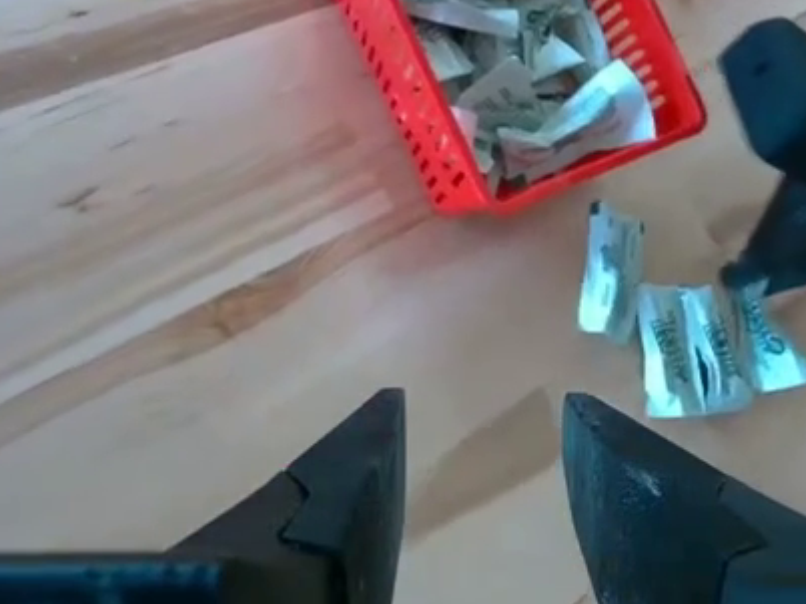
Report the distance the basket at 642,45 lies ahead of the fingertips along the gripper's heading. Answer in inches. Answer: 7.6 inches
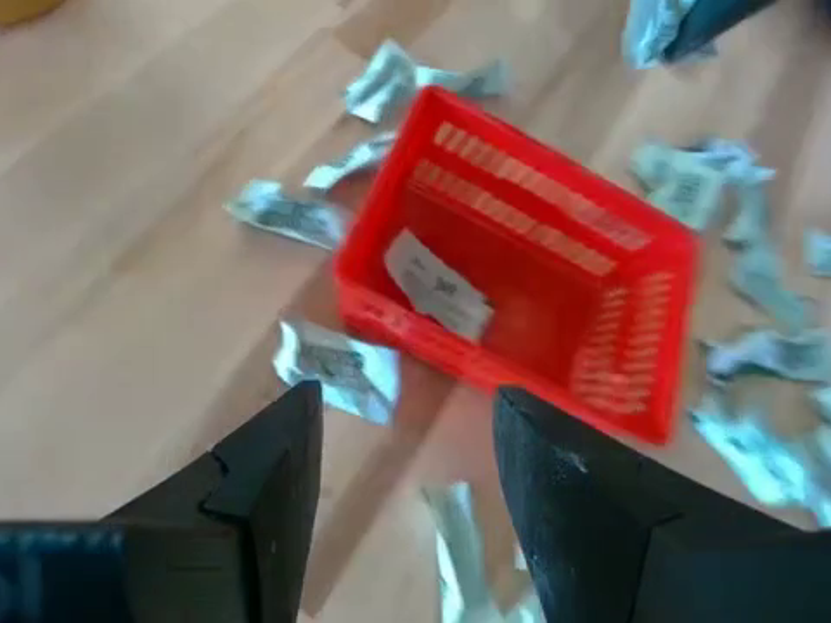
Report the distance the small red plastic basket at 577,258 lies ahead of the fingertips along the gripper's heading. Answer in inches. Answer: 7.8 inches
